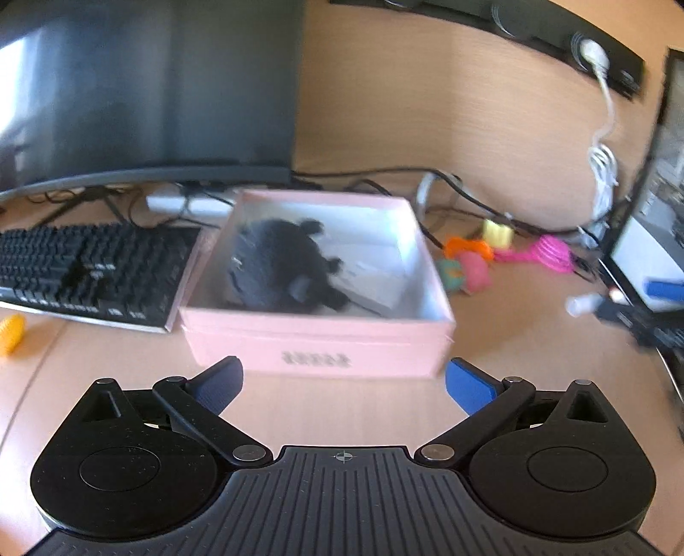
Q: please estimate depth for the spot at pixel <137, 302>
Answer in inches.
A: 9.9 inches
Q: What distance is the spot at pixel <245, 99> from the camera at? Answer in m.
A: 0.272 meters
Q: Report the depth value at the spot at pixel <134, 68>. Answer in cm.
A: 23.9 centimeters
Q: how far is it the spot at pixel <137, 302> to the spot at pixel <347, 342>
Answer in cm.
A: 19.8 centimeters
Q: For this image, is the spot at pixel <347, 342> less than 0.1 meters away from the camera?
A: No
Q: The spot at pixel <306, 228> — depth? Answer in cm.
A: 24.5 centimeters
